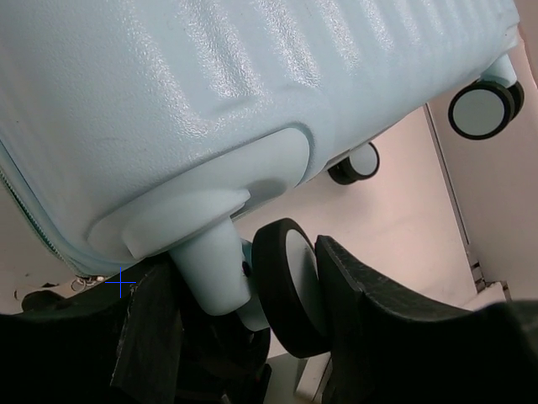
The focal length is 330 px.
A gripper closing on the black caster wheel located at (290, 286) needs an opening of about 0.025m.
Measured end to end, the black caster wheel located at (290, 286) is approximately 0.054m.
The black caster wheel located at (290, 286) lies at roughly 0.121m from the camera.
